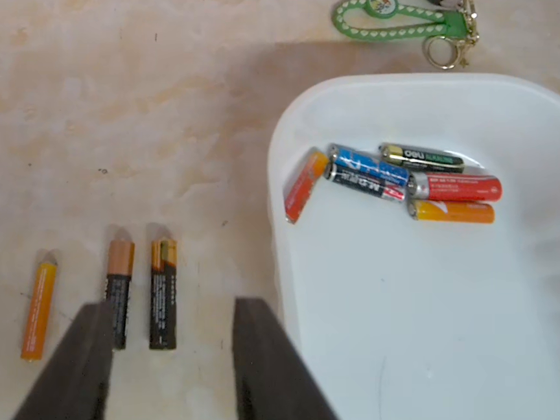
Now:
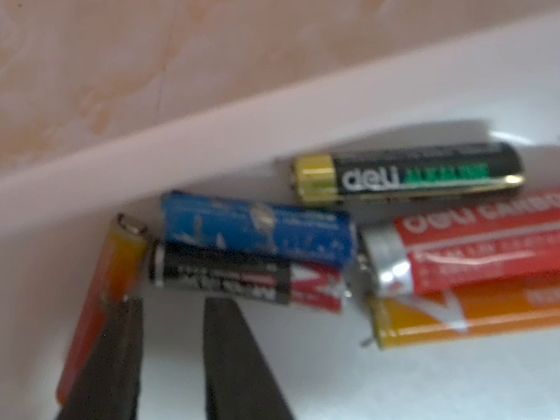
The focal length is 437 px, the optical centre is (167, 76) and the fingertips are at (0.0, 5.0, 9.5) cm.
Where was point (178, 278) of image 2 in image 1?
[339, 178]
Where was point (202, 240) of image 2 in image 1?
[351, 162]
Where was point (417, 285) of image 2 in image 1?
[431, 195]
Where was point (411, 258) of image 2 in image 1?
[429, 184]
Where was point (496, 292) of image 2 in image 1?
[457, 203]
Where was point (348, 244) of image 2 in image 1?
[405, 175]
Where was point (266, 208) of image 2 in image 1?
[377, 156]
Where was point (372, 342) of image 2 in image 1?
[413, 216]
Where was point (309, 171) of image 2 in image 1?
[392, 149]
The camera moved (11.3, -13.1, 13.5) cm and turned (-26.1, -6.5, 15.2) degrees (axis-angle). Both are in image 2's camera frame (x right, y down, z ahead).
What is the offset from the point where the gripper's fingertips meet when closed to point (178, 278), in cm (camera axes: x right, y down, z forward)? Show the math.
Same point in image 1: (339, 178)
Lens distortion: small
Corrected for the turn = (339, 178) rotated by (26.1, 6.5, -15.2) degrees = (399, -83)
Shift in y = -83 - 278 = -361 px
Pixels from centre = -83 - 76 = -159 px
Depth = (focal length × move down - pixels from centre × move ahead) / shift = (437 × (-13.1) - (-159) × 13.5) / (-361) = (-5724.7 - (-2146.5)) / (-361) = -3578.2 / (-361) = 9.9 cm
Right of the camera ≈ 0.2 cm
Down from the camera ≈ 4.3 cm
Offset = (right, down, depth) - fingertips = (0.2, 4.3, 9.9) - (0.0, 5.0, 9.5) = (0.2, -0.7, 0.4) cm
Between the fingers? maybe
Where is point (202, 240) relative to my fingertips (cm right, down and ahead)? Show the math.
Same point in image 1: (351, 162)
Lens distortion: small
Corrected for the turn = (351, 162) rotated by (26.1, 6.5, -15.2) degrees = (412, -105)
Shift in y = -105 - 240 = -345 px
Pixels from centre = -105 - 76 = -181 px
Depth = (focal length × move down - pixels from centre × move ahead) / shift = (437 × (-13.1) - (-181) × 13.5) / (-345) = (-5724.7 - (-2443.5)) / (-345) = -3281.2 / (-345) = 9.5 cm
Right of the camera ≈ 0.8 cm
Down from the camera ≈ 3.4 cm
Offset = (right, down, depth) - fingertips = (0.8, 3.4, 9.5) - (0.0, 5.0, 9.5) = (0.8, -1.6, 0.0) cm
Between the fingers? maybe
